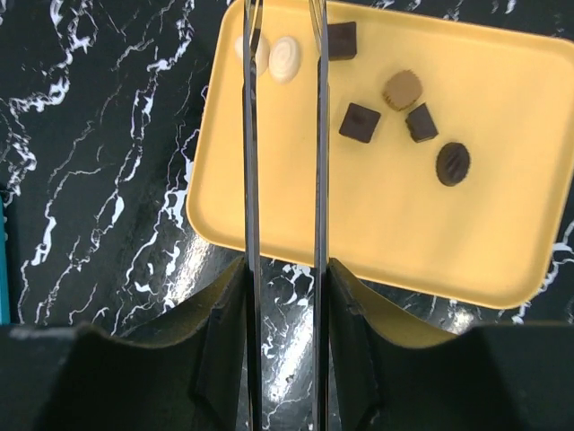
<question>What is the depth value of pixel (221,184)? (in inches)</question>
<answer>12.4 inches</answer>
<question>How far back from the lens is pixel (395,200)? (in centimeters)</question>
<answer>30.2 centimeters</answer>
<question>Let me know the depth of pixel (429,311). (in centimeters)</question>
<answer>30.7 centimeters</answer>
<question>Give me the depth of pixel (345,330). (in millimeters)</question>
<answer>94 millimeters</answer>
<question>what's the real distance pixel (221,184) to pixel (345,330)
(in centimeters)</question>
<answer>24.3 centimeters</answer>
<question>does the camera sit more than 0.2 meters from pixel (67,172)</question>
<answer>yep</answer>
